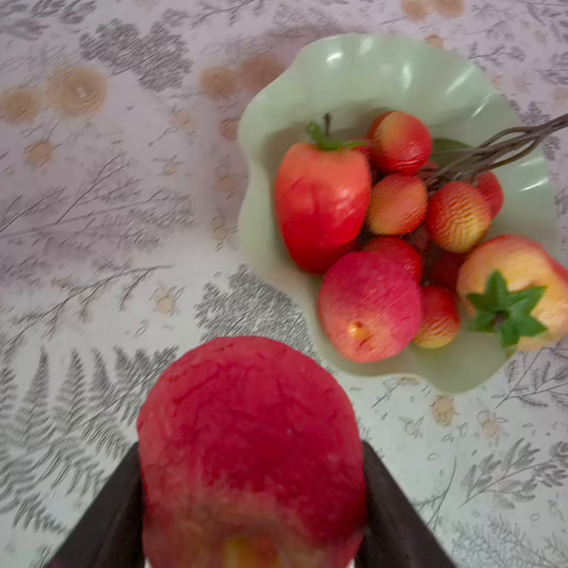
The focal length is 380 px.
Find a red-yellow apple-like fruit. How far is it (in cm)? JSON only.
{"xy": [251, 447], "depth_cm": 6.9}
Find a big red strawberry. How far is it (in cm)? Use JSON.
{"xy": [323, 179], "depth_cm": 22.4}
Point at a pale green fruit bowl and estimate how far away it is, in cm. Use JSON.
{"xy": [349, 74], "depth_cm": 26.7}
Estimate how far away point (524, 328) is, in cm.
21.0
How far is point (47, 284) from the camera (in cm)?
24.9
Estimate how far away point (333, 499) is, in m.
0.070
